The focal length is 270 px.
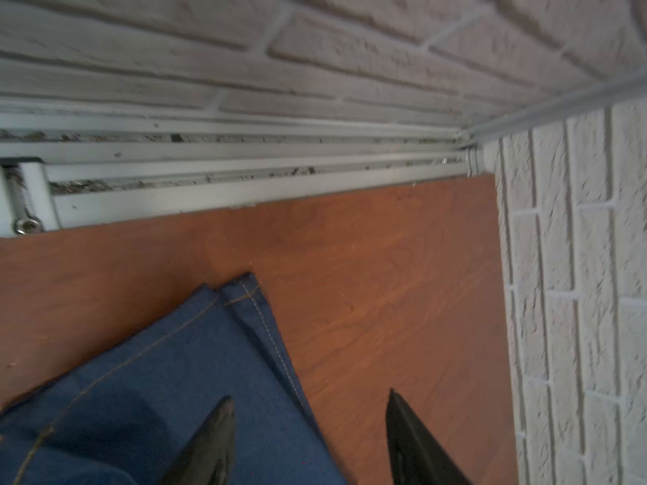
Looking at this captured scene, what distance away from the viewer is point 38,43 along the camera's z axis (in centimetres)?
12.3

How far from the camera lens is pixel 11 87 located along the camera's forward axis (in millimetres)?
149

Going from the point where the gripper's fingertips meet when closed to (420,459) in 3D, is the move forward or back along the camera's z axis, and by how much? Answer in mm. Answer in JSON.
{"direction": "back", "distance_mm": 27}

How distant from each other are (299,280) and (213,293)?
0.083m

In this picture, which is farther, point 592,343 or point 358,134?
point 592,343

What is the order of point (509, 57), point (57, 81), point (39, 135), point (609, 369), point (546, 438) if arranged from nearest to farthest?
1. point (57, 81)
2. point (39, 135)
3. point (509, 57)
4. point (609, 369)
5. point (546, 438)

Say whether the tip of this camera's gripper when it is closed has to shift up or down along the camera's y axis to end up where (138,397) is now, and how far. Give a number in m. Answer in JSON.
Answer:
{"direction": "down", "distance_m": 0.039}

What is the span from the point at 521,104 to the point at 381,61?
0.357 m

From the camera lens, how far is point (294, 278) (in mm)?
256

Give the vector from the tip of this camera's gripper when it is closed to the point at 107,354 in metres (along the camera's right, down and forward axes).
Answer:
(-0.126, 0.010, 0.065)

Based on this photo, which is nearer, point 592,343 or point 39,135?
point 39,135

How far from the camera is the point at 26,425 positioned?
0.133 meters

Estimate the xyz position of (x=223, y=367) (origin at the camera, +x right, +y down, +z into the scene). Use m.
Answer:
(-0.077, 0.091, 0.204)

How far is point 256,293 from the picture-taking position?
0.746ft

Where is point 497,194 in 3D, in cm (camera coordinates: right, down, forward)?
(34.8, -8.9, 56.5)

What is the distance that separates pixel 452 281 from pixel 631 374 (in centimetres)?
33.7

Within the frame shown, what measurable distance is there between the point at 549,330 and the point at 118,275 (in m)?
0.689

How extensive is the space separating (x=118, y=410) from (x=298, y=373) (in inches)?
5.57

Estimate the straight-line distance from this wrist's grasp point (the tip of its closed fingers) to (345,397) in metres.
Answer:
0.225

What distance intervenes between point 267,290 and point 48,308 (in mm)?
140

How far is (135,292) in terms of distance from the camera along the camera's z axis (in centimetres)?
17.6

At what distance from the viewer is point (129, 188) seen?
0.640ft

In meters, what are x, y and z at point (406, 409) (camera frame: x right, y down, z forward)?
(0.025, 0.048, 0.082)

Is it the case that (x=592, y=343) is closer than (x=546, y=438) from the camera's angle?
Yes

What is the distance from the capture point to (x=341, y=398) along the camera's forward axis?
287 mm

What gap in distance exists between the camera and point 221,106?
0.771 ft

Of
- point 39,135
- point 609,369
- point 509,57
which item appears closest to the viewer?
point 39,135
